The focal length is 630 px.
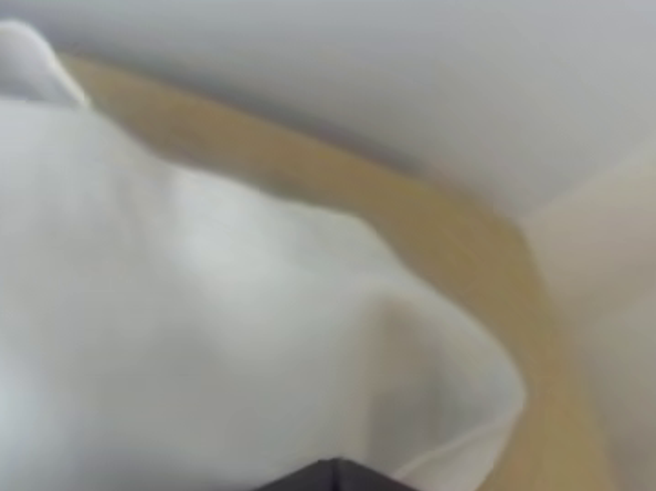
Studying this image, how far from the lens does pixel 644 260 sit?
124.5 centimetres

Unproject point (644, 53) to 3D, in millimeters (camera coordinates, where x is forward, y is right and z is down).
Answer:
(555, 312, -199)

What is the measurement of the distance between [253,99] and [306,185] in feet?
0.555

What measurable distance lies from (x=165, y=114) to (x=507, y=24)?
315 mm

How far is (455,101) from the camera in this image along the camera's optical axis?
21.97 inches

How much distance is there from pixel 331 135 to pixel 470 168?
201 mm

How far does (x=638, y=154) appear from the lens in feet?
2.501

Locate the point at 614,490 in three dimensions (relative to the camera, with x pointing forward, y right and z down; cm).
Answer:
(46.5, 24.4, 20.2)

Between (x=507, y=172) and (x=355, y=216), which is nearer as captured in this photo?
(x=355, y=216)

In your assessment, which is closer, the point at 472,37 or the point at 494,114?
the point at 472,37

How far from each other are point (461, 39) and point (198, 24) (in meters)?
0.210

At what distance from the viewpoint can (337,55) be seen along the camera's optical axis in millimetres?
462

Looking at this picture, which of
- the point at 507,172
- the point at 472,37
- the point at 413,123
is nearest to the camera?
the point at 472,37

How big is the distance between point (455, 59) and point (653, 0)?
0.195 m

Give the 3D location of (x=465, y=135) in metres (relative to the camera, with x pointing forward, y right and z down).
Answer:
(0.620, 0.137, -0.112)

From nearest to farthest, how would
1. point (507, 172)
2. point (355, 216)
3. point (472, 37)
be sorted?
1. point (355, 216)
2. point (472, 37)
3. point (507, 172)

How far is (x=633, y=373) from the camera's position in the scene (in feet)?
5.053

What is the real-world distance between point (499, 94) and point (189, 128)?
1.202 ft

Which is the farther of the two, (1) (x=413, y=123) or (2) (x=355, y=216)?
(1) (x=413, y=123)

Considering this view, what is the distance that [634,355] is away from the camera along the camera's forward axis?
1.543 metres

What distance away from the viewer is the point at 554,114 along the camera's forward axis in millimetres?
623

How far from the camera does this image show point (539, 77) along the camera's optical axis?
1.819 ft

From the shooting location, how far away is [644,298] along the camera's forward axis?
1.537 m
